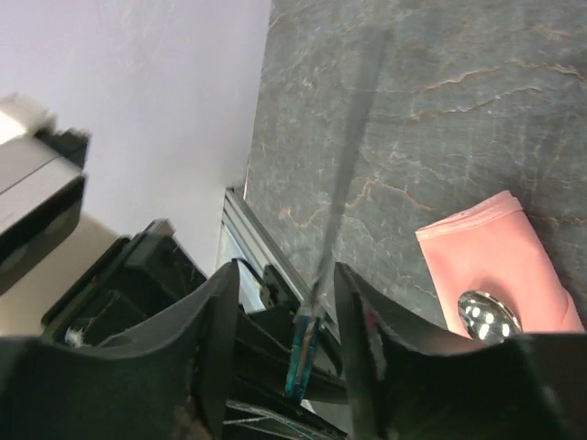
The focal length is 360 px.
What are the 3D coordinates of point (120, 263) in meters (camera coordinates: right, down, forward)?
(-0.071, 0.018, 0.148)

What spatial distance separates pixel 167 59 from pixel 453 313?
51.1 centimetres

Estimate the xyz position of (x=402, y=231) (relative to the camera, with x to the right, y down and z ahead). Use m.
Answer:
(0.096, 0.009, 0.311)

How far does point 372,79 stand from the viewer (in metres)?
0.33

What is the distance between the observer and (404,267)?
312 mm

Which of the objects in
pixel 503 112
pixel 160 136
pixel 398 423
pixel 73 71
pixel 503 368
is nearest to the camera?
pixel 503 368

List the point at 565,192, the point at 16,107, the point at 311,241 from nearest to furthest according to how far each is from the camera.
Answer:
the point at 16,107 → the point at 565,192 → the point at 311,241

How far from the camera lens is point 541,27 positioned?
0.20 metres

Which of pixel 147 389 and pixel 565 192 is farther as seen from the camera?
pixel 565 192

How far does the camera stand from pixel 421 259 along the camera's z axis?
0.29 meters

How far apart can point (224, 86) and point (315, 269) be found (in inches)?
13.70

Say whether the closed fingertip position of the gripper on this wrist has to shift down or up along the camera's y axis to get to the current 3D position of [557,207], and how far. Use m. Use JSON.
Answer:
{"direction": "up", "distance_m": 0.028}

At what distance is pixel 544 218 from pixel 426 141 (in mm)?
103

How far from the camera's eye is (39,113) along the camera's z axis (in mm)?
122

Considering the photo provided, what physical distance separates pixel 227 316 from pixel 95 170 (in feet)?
1.80

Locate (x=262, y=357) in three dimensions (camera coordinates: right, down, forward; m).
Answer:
(-0.013, 0.062, 0.162)

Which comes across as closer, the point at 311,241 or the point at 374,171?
the point at 374,171

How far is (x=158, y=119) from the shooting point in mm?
572

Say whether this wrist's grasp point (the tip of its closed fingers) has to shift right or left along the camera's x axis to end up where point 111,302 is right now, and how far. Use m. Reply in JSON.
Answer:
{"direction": "left", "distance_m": 0.065}

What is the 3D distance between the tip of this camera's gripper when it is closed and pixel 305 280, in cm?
31.8

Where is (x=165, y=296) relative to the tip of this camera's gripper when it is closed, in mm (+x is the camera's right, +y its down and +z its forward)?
(-52, 11, 3)

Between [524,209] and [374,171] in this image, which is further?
[374,171]

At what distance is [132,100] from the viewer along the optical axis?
1.772 feet

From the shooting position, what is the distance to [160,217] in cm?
66.9

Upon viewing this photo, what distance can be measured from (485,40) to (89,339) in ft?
0.91

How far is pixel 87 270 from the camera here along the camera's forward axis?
149mm

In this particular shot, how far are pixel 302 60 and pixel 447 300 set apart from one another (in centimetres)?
31.7
